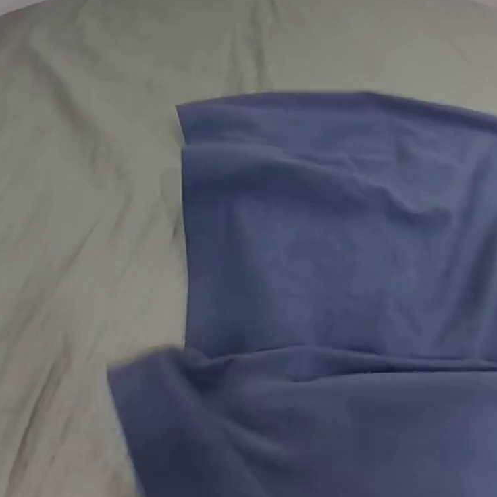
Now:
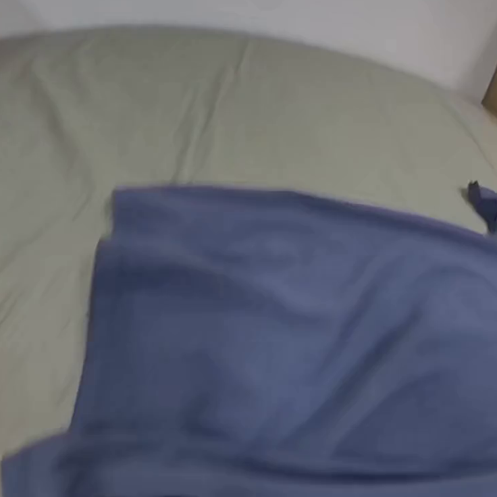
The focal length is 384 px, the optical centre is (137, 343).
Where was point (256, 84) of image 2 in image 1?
[299, 16]
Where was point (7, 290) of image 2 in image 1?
[38, 347]
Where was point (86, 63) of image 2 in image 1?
[91, 23]
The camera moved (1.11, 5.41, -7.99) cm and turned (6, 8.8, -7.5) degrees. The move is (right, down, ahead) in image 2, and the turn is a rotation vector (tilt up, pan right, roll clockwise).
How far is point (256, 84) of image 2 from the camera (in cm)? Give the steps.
Same point in image 1: (299, 16)
Lens distortion: too large to triangulate
Depth by eye ~ 49.6 cm
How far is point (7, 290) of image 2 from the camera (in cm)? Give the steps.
Same point in image 1: (38, 347)
Lens distortion: too large to triangulate
Depth by eye ~ 27.5 cm
